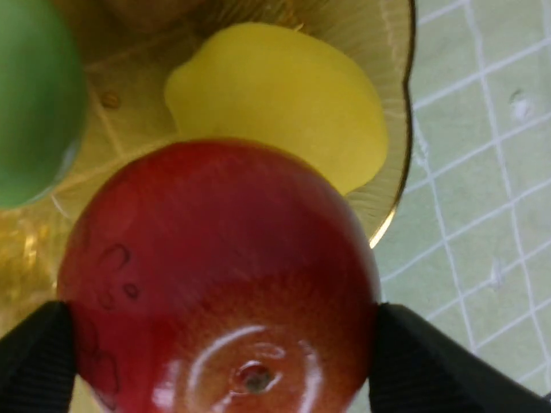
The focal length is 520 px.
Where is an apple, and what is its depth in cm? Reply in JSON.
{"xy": [218, 287], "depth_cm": 9.5}
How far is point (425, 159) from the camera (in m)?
0.271
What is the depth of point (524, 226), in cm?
30.5
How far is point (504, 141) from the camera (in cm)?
28.6
